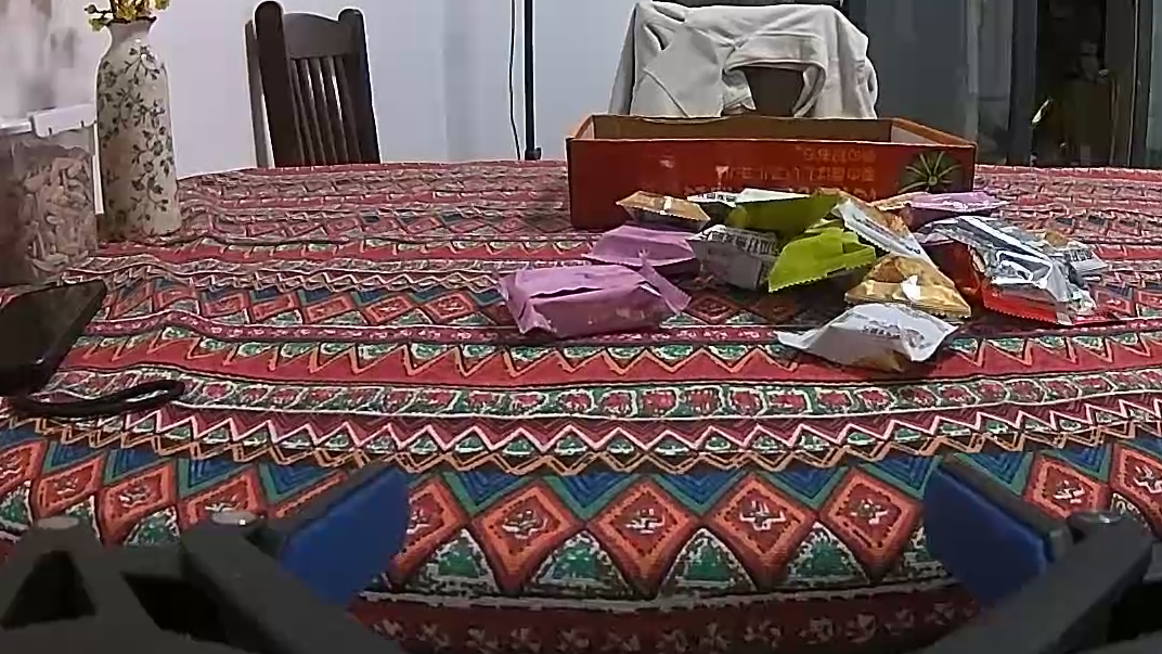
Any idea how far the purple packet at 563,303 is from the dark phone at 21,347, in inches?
Roughly 12 in

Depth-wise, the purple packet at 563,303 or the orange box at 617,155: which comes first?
The purple packet

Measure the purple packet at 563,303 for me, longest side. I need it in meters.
Roughly 0.09 m

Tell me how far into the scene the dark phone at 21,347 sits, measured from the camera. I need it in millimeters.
Roughly 320 mm

